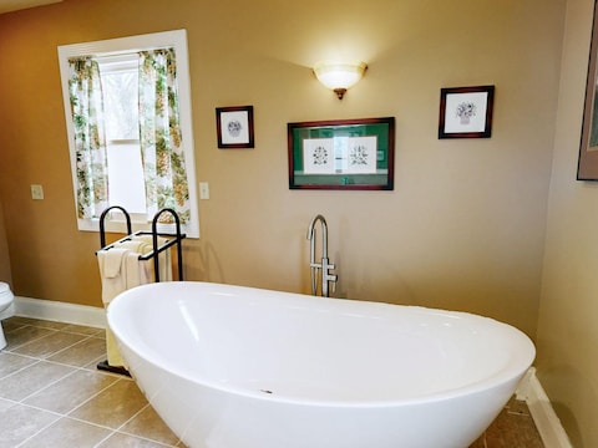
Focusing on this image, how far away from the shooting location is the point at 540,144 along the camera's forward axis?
1.68 m

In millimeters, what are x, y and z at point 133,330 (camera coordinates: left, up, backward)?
(715, -467, -1563)

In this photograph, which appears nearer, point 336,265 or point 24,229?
point 336,265

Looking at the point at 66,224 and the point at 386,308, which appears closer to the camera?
the point at 386,308

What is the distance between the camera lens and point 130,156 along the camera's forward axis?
2.68m

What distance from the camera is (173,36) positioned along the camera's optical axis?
231 cm

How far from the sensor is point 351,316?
1.67m

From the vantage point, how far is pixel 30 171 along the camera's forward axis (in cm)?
296

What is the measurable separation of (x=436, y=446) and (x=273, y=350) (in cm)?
99

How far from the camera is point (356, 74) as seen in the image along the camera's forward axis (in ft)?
6.15

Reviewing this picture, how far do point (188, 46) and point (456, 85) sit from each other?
170 centimetres

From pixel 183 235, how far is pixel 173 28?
1.38 meters

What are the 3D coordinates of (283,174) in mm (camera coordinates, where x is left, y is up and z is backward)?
(92, 316, -2205)

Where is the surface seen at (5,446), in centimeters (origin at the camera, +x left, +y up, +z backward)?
(135, -104, -171)

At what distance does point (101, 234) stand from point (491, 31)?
2722 millimetres

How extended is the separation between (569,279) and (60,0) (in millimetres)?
3643

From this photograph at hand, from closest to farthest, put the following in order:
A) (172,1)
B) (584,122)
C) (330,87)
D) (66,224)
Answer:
(584,122) → (330,87) → (172,1) → (66,224)

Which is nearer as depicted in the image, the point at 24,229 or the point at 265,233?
the point at 265,233

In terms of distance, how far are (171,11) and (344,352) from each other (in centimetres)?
238

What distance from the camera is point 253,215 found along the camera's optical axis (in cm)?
232

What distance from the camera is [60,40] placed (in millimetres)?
2657

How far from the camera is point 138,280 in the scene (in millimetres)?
2239

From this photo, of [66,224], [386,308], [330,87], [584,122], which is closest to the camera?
[584,122]
